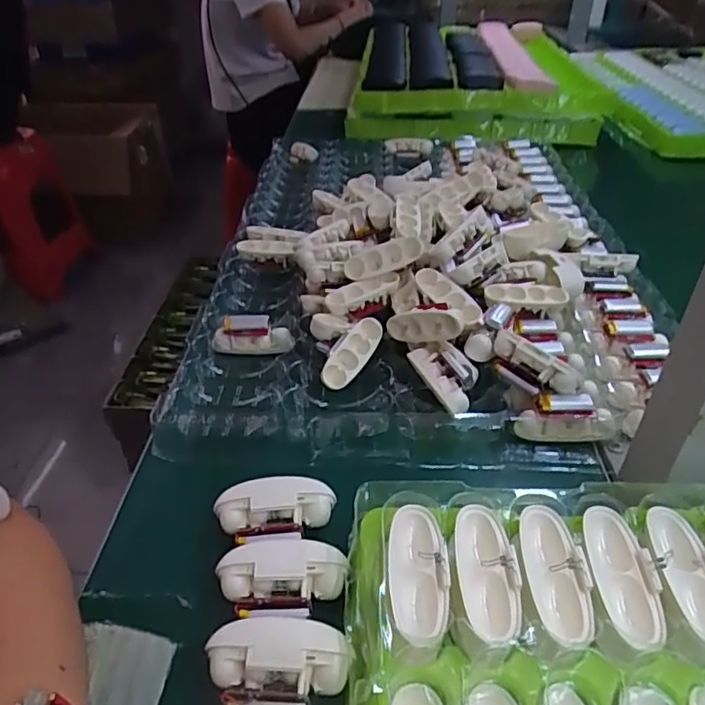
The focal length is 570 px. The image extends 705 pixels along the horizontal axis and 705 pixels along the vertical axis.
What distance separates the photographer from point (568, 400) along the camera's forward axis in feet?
1.219

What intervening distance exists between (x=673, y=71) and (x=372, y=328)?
116.8 cm

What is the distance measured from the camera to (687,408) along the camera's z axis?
0.279 m

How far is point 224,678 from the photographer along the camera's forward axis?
0.251 meters

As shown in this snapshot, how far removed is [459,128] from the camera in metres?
0.899

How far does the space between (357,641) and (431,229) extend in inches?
14.16

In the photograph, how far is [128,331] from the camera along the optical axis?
1928 mm

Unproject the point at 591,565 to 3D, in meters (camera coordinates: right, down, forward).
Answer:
(0.110, 0.098, 0.263)

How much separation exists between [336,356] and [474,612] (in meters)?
0.209

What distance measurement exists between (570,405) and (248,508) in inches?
8.37

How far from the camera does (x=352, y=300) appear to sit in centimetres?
44.2

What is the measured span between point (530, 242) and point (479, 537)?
1.021 ft

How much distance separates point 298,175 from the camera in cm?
76.3

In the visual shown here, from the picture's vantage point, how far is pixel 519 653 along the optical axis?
0.245 metres

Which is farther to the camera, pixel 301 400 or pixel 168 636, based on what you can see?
pixel 301 400

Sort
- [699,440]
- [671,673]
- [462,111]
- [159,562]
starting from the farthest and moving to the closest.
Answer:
[462,111]
[159,562]
[699,440]
[671,673]

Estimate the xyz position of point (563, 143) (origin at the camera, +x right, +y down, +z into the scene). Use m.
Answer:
(0.325, -0.321, 0.883)

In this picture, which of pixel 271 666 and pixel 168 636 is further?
pixel 168 636

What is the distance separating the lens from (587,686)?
9.49 inches

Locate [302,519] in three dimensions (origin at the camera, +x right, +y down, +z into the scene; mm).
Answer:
(-28, 92, 317)

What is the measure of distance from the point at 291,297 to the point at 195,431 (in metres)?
0.162

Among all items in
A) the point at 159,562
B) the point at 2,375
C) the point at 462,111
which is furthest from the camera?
the point at 2,375

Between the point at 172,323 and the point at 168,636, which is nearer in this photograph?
the point at 168,636
